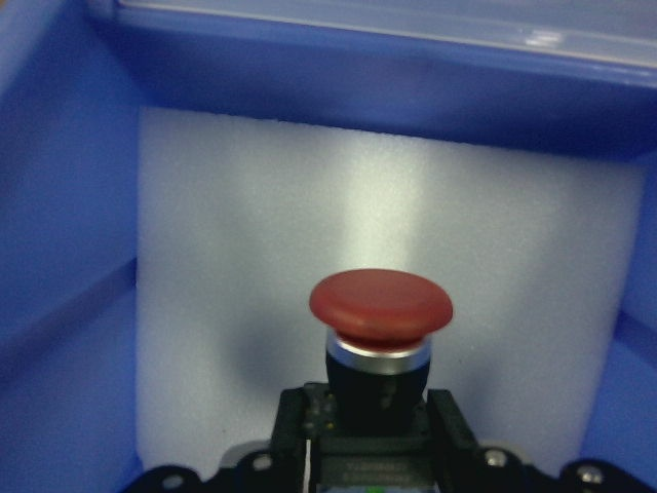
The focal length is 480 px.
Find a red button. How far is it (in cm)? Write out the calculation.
Position in the image: (380, 308)
Edges: (311, 309), (452, 309)
Size in pixels = 452 − 311 = 141 px
Physical size ≈ 4.0 cm
Depth = focal length × physical size / size in pixels = 480 × 4.0 / 141 = 13.6 cm
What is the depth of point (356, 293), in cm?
13.7
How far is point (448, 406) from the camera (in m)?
0.143
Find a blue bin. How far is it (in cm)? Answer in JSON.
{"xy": [462, 76], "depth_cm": 13.3}
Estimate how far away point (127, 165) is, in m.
0.160
